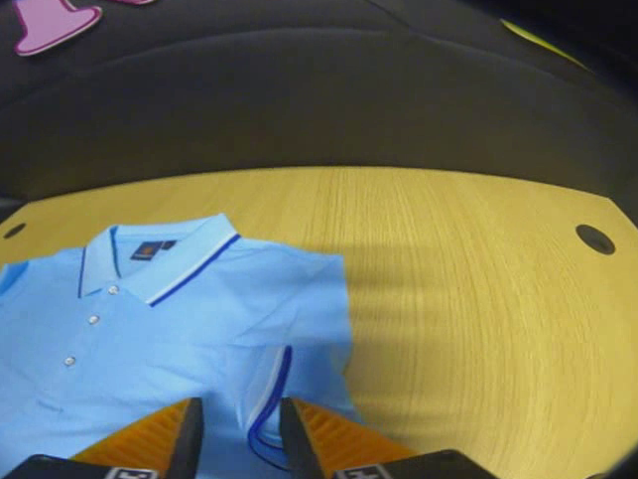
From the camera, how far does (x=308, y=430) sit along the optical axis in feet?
0.332

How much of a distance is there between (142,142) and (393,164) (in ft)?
1.239

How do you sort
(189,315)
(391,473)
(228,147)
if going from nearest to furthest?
1. (391,473)
2. (189,315)
3. (228,147)

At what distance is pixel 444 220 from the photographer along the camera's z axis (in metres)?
0.346

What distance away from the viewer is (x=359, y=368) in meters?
0.198

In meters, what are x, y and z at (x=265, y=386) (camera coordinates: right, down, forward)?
(-0.028, 0.099, 0.168)

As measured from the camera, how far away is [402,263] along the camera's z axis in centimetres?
28.9

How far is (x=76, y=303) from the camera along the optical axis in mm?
245

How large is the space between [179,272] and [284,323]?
0.121m

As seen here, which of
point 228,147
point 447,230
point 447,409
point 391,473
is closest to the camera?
point 391,473

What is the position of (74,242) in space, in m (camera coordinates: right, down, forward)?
(-0.339, -0.005, 0.349)

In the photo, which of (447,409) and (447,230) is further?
(447,230)

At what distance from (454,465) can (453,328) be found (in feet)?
0.567

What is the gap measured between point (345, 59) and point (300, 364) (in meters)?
0.349

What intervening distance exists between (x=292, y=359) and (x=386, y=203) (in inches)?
9.82

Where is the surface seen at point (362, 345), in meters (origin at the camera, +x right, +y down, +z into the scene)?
(0.034, 0.083, 0.214)

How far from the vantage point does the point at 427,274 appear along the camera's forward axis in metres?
0.276

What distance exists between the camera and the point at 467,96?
1.084 ft

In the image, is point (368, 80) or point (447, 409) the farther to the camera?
point (368, 80)

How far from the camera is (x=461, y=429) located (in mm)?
153

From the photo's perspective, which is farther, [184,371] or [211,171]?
[211,171]

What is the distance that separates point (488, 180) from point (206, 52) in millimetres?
422

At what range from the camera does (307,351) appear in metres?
0.203
